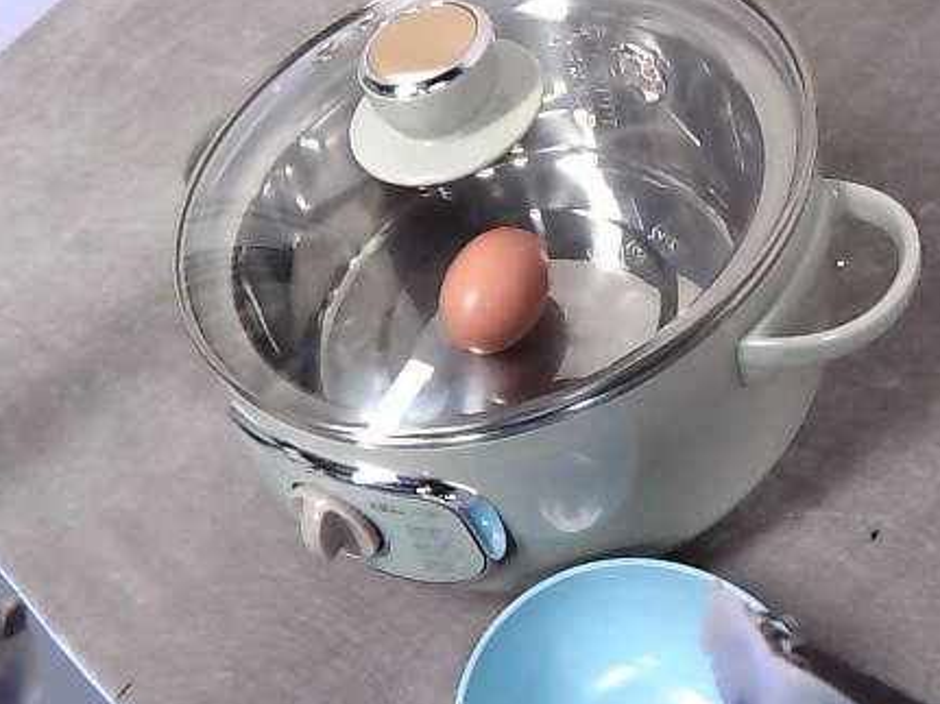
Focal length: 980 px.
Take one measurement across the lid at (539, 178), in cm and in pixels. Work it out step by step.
Real span ≈ 24.1 cm
Edges: (182, 307), (807, 82)
Span in the image = sqrt((807 - 182)^2 + (307 - 82)^2) = 664 px
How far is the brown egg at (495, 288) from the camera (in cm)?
41.7
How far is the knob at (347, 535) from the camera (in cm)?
36.0
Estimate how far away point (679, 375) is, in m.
0.306
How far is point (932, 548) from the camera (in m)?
0.376
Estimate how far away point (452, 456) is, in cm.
31.6
